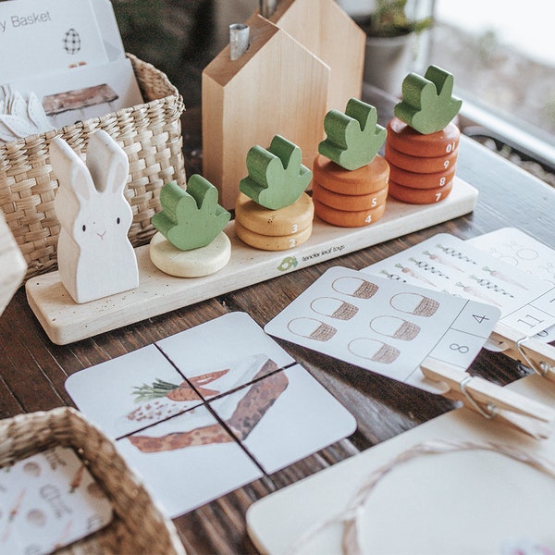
The width of the wooden carrot stacking toy @ [424, 138] is 0.048 meters.
The white wooden bunny figure @ [92, 219] is roughly 0.043 meters across.
For the white card with line drawing @ [385, 324] versus the white wooden bunny figure @ [92, 219], the larger object is the white card with line drawing.
